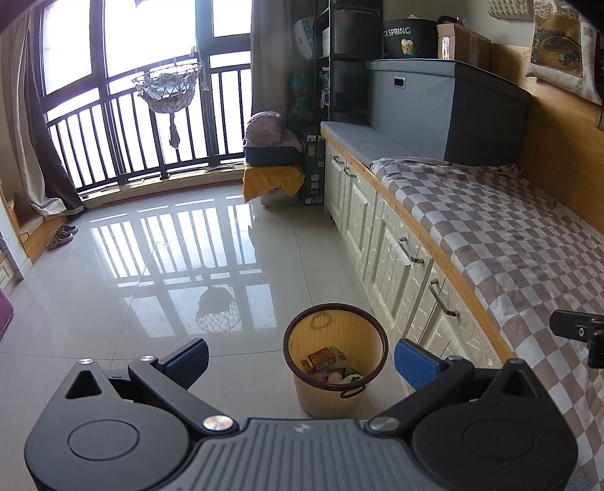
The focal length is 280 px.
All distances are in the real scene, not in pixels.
The Euclidean distance from point (x=470, y=339) to point (x=318, y=116) measures 1.67 meters.
The Euclidean distance from point (x=176, y=53) to point (x=157, y=59) measures 0.15 meters.
The Euclidean distance from point (x=268, y=137) to point (x=71, y=353) measures 1.46 meters.
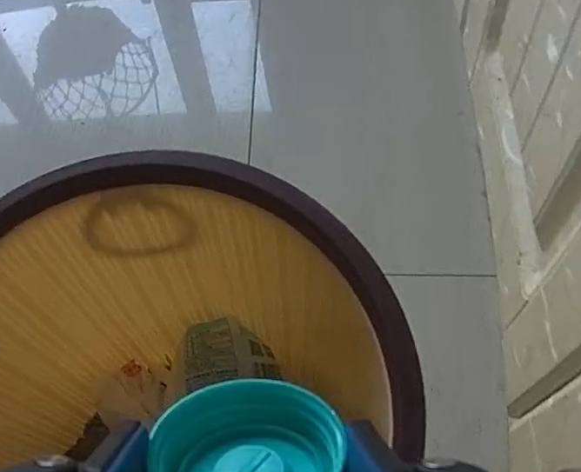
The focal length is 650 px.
The Euclidean distance from point (x=155, y=225) to point (x=373, y=186) measures 0.30 meters.
The Euclidean distance from point (x=303, y=438) to point (x=502, y=372) measures 0.40 meters.
The Euclidean distance from point (x=149, y=14) to point (x=524, y=275) measures 0.53 meters.
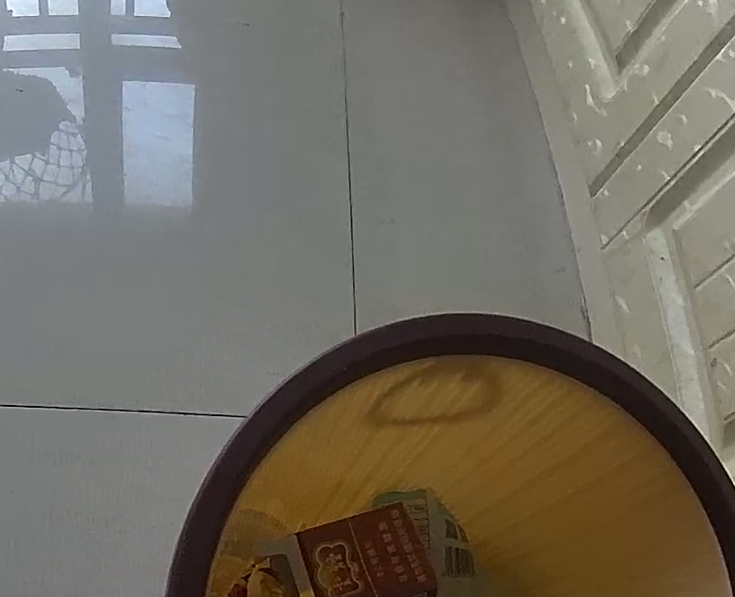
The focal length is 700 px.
The Euclidean distance from point (x=532, y=157) to point (x=318, y=67) measures 0.24 meters.
The Euclidean distance from point (x=615, y=207) to point (x=157, y=494) measures 0.44 meters.
The Euclidean distance from point (x=666, y=506) to point (x=194, y=41) measures 0.64 meters.
